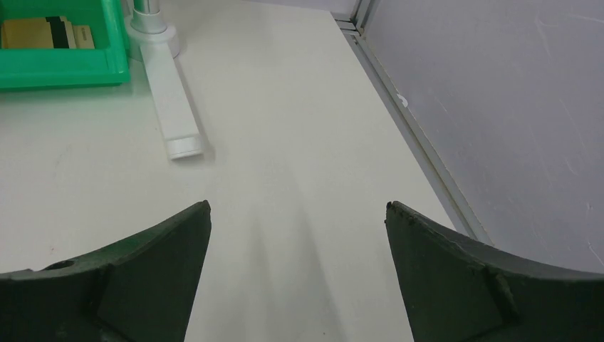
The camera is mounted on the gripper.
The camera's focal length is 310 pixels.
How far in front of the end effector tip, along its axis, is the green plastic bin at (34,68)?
0.138 meters forward.

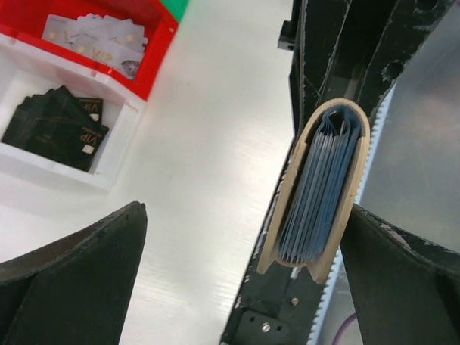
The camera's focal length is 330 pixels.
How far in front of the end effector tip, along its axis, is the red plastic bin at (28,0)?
0.317 meters forward.

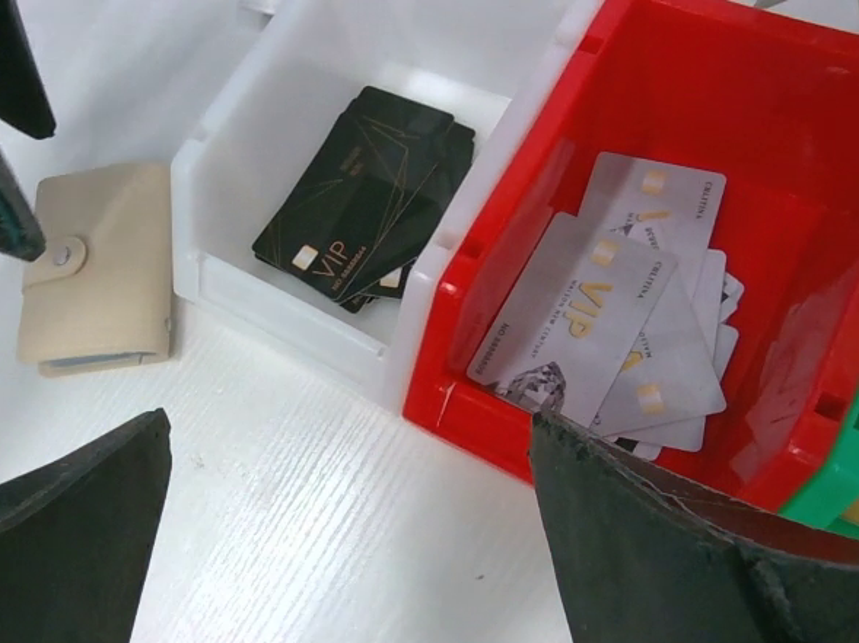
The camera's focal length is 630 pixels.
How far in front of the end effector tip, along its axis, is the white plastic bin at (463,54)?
0.223 meters forward.

